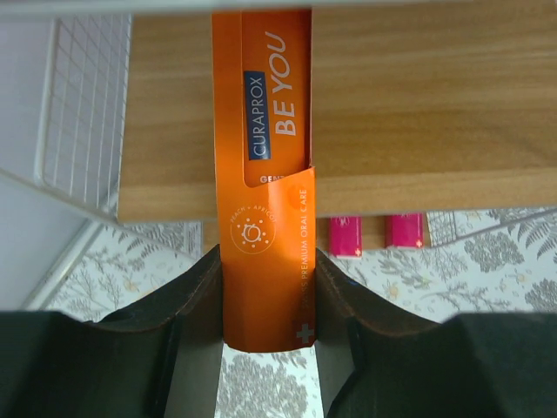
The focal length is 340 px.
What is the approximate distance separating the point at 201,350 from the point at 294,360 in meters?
0.363

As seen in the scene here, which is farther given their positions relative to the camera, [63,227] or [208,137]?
[63,227]

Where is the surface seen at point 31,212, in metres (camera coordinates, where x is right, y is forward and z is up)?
(-0.286, 0.402, -0.001)

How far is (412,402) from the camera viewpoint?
44 mm

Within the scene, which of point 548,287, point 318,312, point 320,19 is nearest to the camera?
point 318,312

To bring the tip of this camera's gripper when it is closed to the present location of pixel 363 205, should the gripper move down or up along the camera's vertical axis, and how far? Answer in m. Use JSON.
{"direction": "up", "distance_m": 0.022}

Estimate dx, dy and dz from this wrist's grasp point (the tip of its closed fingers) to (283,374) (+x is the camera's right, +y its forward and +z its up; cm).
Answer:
(1.6, 26.4, -18.0)

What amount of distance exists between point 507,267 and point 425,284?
0.110 meters

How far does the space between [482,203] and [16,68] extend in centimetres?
38.1

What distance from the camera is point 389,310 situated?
0.259ft

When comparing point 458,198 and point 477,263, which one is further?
point 477,263

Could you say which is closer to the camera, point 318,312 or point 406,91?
point 318,312

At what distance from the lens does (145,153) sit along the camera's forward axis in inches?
8.42

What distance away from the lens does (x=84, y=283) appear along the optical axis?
0.445 m

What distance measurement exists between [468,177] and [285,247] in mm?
143

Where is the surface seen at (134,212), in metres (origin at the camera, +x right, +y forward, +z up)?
(-0.083, 0.206, 0.000)

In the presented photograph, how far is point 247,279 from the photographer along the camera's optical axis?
0.382 feet

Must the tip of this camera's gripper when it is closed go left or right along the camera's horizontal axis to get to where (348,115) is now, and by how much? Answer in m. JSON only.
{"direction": "right", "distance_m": 0.049}

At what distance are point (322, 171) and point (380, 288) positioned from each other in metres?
0.280

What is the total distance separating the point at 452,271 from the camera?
43.5 cm

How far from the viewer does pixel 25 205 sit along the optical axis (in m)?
0.389

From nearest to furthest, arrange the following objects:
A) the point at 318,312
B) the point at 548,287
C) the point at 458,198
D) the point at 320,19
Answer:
the point at 318,312 → the point at 458,198 → the point at 320,19 → the point at 548,287

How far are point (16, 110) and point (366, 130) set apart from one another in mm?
321

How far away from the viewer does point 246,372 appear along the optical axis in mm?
415

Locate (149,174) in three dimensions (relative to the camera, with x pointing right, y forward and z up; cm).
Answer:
(-7.6, 21.1, 2.3)

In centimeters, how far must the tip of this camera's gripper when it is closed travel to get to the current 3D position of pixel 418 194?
10.5

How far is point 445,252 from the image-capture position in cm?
44.1
